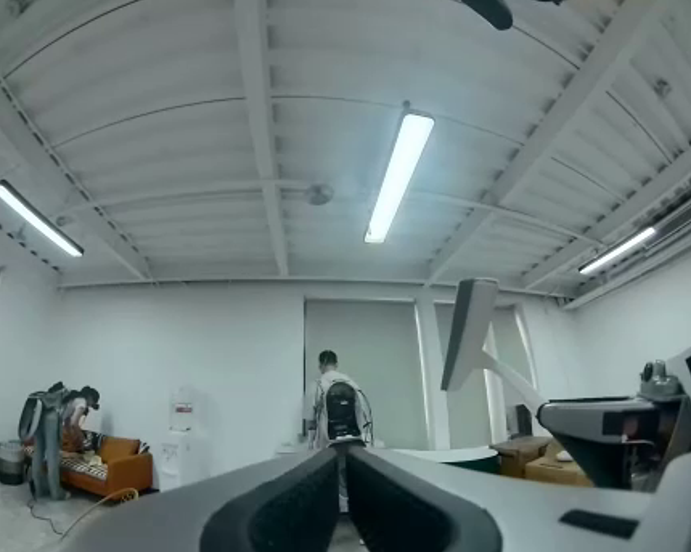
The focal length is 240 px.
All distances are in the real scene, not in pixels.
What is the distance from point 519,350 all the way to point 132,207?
17.390 ft

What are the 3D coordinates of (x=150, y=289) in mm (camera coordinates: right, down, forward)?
(-2642, 85, 2757)

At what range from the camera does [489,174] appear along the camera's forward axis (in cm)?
188.8

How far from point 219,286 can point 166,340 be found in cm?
96.8

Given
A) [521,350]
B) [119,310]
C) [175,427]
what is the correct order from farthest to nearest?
[521,350] > [119,310] > [175,427]

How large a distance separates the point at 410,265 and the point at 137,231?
330.3 cm

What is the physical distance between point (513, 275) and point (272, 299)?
3609mm

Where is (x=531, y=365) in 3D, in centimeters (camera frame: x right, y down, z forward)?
(292.9, 126.9, 310.0)

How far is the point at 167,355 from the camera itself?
240.0 cm

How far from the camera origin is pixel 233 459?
196.9cm

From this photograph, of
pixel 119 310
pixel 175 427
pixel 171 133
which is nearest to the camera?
pixel 171 133

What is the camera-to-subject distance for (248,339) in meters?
2.676

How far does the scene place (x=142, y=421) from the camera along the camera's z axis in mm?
1964

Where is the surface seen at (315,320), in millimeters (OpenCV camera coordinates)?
(-380, 560, 3034)

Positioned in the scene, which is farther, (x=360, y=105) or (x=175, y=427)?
(x=175, y=427)

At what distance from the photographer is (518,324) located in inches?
136.94

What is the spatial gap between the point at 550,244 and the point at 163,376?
511.7 centimetres

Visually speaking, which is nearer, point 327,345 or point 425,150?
point 425,150

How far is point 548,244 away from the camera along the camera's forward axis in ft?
8.890

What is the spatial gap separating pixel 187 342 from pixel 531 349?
16.107ft

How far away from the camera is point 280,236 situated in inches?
89.34

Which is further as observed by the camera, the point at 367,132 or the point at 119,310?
the point at 119,310

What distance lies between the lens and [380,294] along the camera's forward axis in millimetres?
3262
